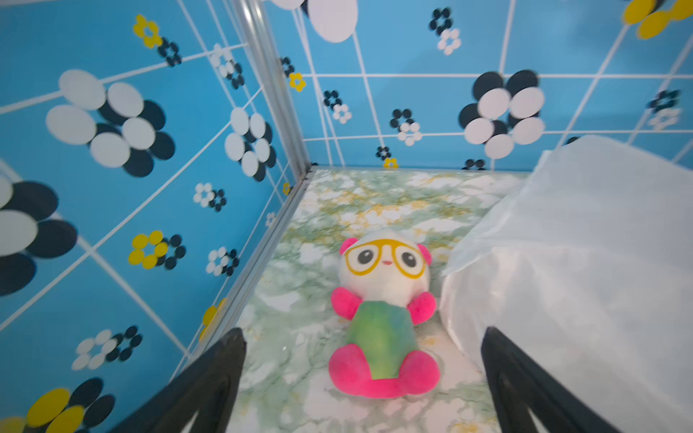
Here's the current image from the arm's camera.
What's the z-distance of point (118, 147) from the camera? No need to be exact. 28 centimetres
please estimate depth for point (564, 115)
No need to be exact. 46 centimetres
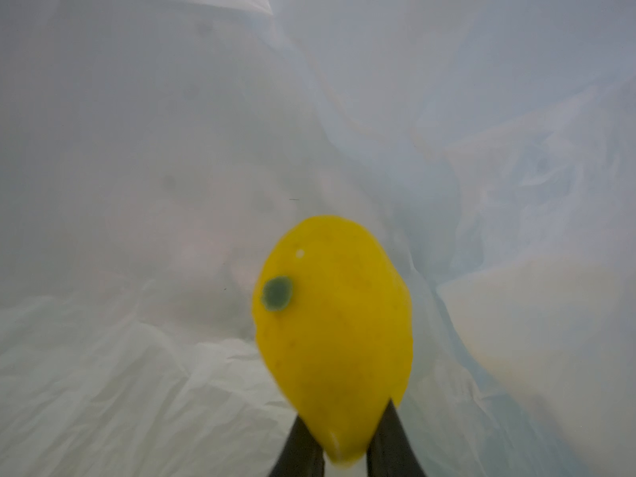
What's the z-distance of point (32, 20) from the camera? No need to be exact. 17 centimetres
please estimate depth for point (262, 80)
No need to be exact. 23 centimetres
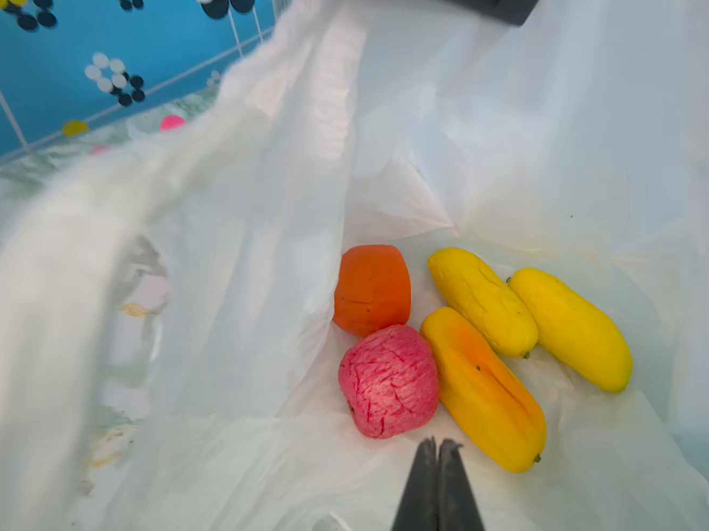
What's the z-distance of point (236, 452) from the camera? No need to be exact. 27 centimetres
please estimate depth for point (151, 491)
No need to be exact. 27 centimetres
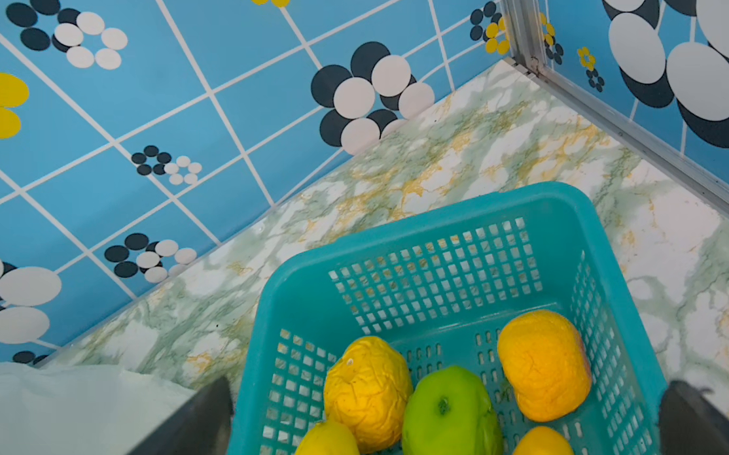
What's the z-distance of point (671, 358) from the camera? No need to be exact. 31 centimetres
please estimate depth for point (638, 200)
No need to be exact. 37 centimetres
